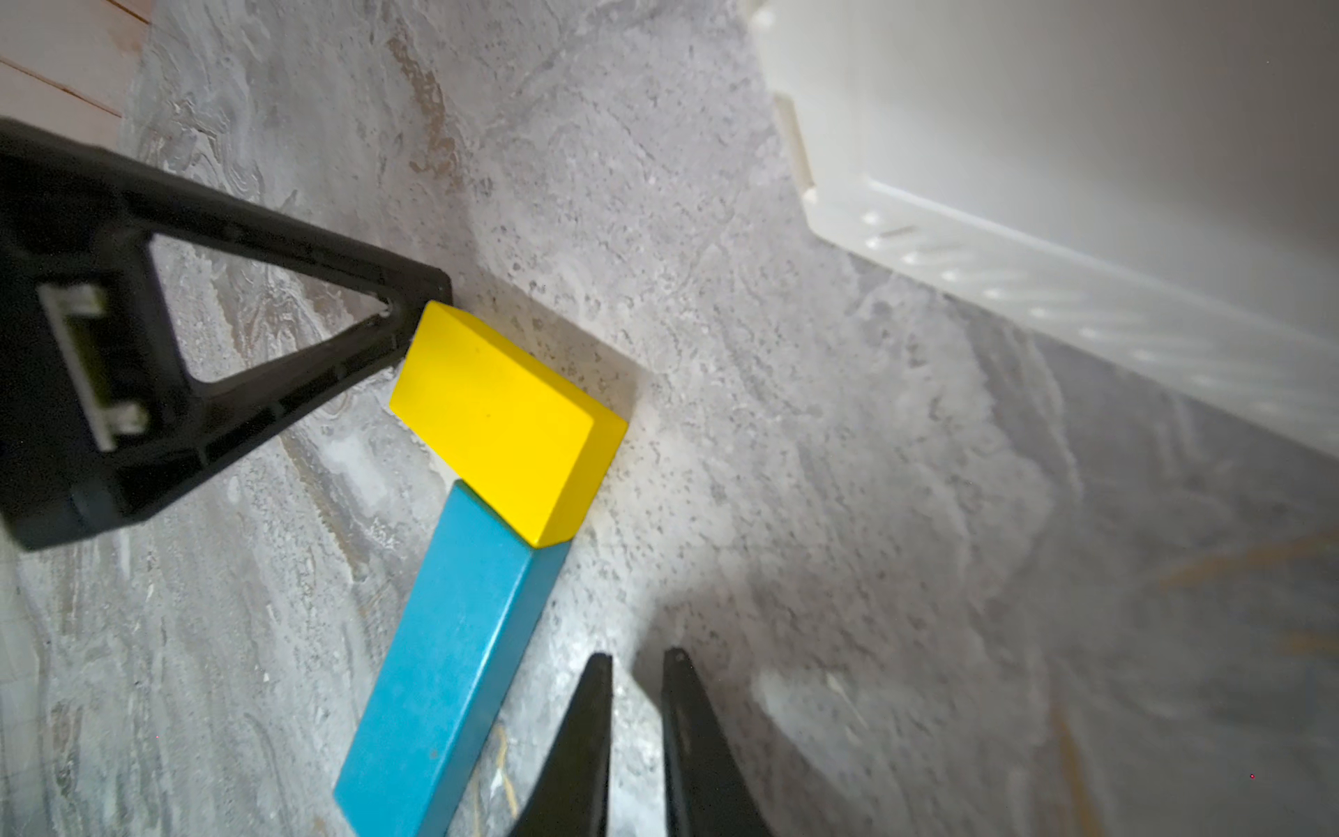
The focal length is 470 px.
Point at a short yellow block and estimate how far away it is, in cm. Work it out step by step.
Position in the image: (500, 420)
Opposite edges: (461, 478), (540, 362)
Size in the image = √((540 − 461)² + (478 − 362)²) = 140 px
True size ≈ 3.1 cm
Distance = focal length × true size ÷ size in the image = 470 × 3.1 ÷ 140 = 10.4 cm
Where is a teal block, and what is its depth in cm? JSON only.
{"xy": [448, 653], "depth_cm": 10.7}
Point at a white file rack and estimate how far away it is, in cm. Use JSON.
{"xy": [1086, 291], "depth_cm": 7.1}
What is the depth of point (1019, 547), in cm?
7.3
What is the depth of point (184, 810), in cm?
18.9
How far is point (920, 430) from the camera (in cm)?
8.1
